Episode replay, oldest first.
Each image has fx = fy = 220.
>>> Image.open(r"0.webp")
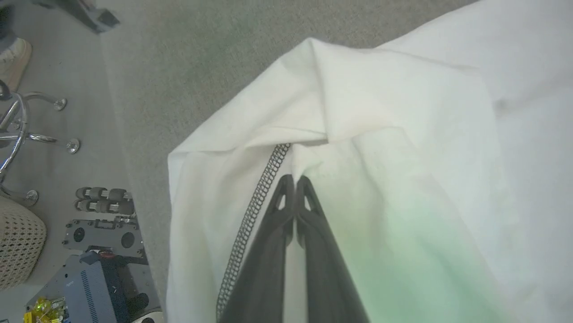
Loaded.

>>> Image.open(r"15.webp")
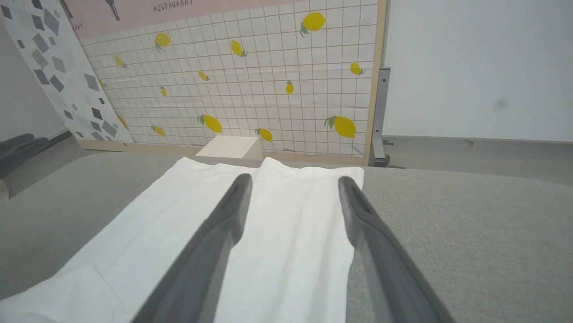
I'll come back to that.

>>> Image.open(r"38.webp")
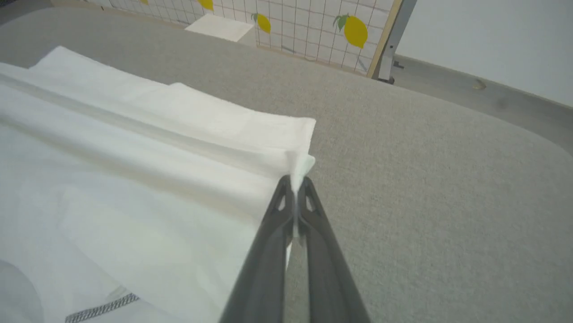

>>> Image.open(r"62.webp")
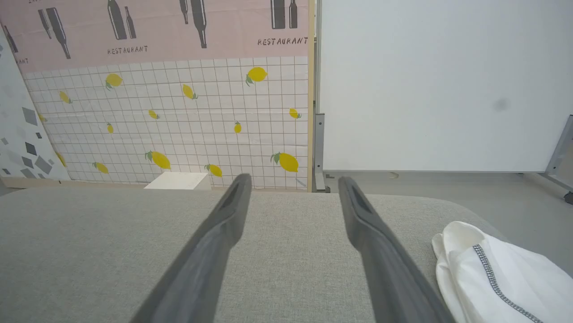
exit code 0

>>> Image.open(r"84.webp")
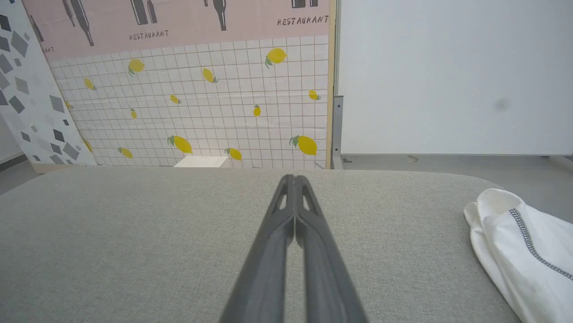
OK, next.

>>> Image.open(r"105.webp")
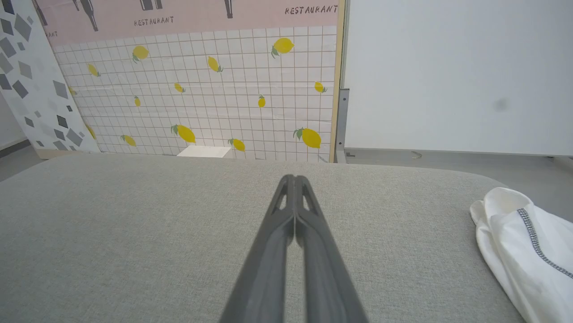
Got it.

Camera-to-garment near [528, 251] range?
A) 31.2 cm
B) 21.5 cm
B
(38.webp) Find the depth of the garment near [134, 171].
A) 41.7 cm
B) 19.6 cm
B
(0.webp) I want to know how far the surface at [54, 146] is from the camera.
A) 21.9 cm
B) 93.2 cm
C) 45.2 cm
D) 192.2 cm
B
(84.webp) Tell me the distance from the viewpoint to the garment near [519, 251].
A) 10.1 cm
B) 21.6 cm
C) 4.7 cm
B
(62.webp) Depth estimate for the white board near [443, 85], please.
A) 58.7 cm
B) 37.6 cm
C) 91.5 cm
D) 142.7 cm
C
